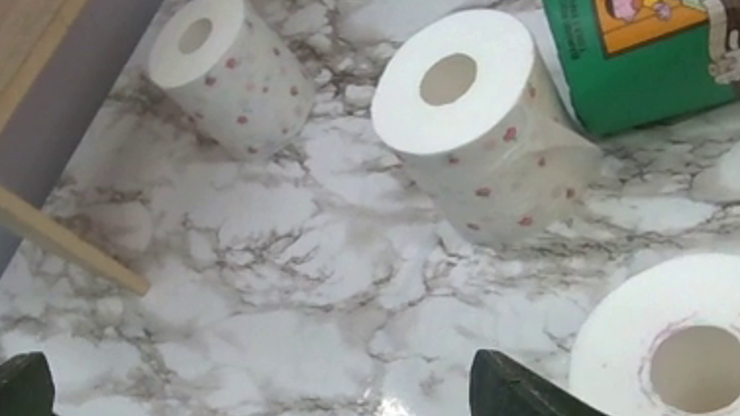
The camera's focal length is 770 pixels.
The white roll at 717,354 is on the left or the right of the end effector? I'm going with right.
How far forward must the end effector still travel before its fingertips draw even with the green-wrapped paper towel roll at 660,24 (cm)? Around 29.2 centimeters to go.
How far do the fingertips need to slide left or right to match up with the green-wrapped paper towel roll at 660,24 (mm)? Roughly 215 millimeters right.
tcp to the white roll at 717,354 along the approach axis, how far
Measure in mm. 95 millimeters.
